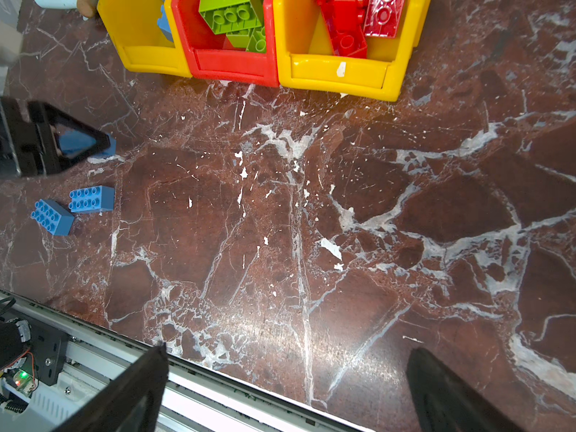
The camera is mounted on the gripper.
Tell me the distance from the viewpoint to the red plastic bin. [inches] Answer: 11.0
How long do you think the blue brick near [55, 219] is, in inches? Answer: 2.8
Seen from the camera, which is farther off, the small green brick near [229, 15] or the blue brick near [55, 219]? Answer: blue brick
